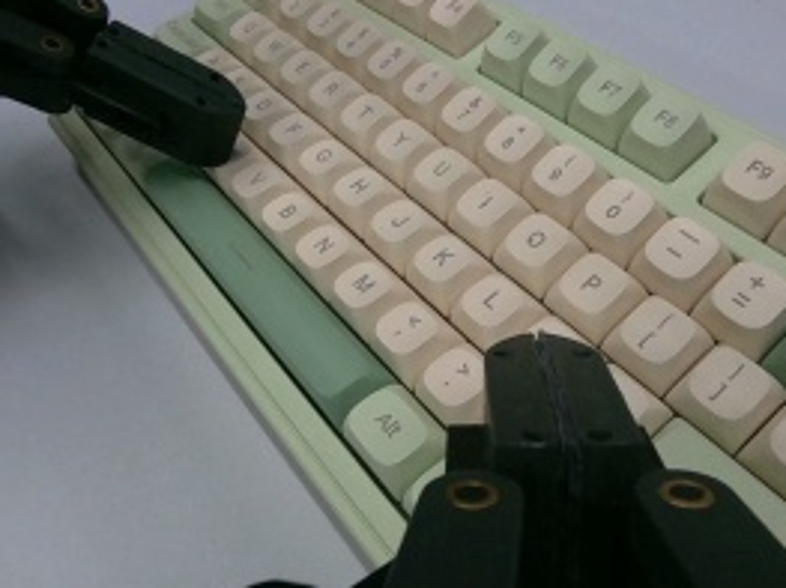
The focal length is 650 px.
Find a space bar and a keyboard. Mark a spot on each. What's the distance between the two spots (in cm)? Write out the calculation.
Space bar: pixel (339, 371), depth ≈ 15.3 cm
Keyboard: pixel (479, 189), depth ≈ 17.1 cm
Difference across the image ≈ 5.8 cm
Depth difference = 17.1 - 15.3 = 1.8 cm
Distance = √(difference across the image² + depth difference²) = √(5.8² + 1.8²) = 6.1 cm
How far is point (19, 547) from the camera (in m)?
0.174
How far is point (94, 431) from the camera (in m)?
0.190
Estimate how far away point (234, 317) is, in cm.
17.3
